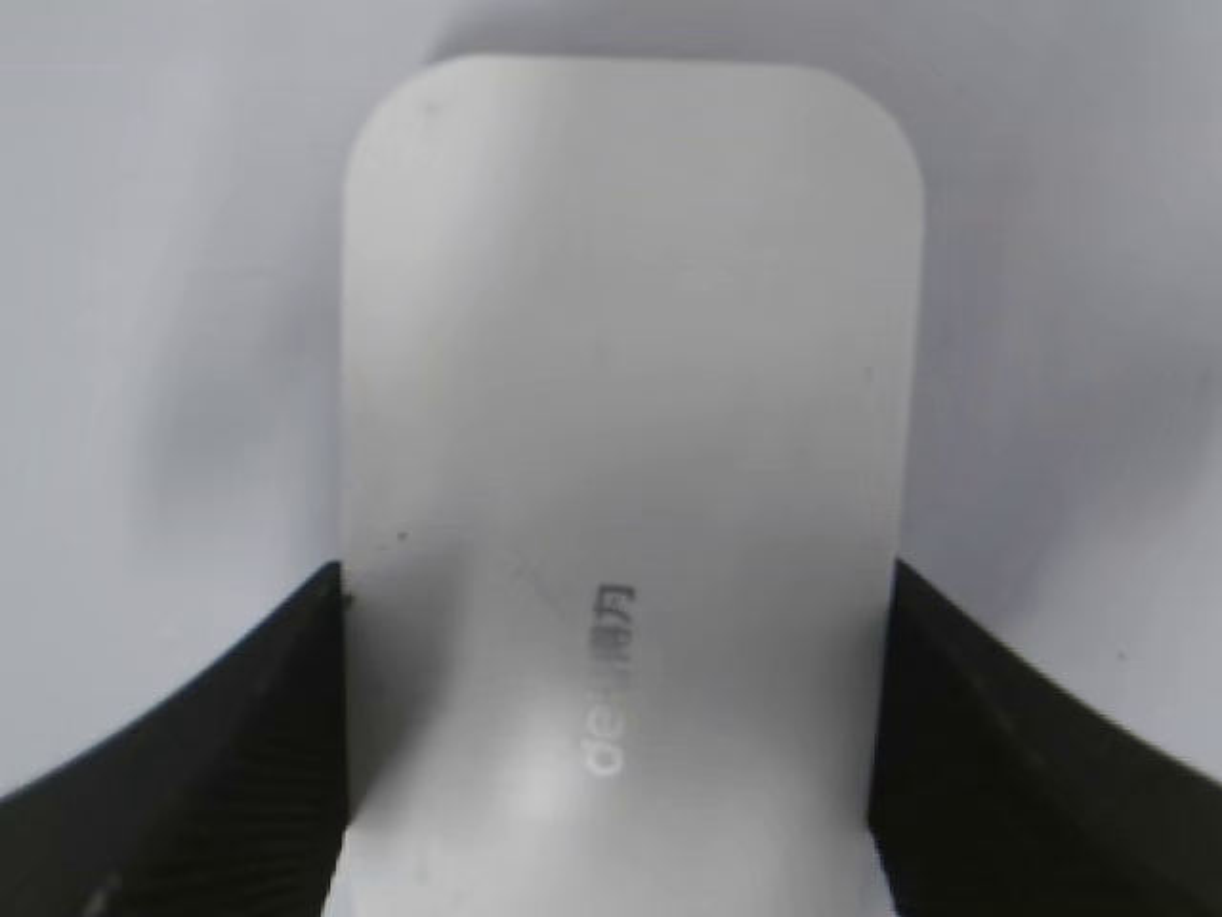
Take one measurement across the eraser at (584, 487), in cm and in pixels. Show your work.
Physical span: about 6.0 cm
Opposite edges: (342, 485), (901, 490)
Apparent span = sqrt((901 - 342)^2 + (490 - 485)^2) = 559 px
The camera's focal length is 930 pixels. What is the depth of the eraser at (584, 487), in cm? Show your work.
Depth = focal length * physical span / apparent span = 930 * 6.0 / 559 = 10.0 cm
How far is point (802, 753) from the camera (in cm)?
10.4
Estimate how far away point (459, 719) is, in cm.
10.4
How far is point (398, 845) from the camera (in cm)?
10.6
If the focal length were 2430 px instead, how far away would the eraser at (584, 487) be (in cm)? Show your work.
Depth = focal length * physical span / apparent span = 2430 * 6.0 / 559 = 26.1 cm
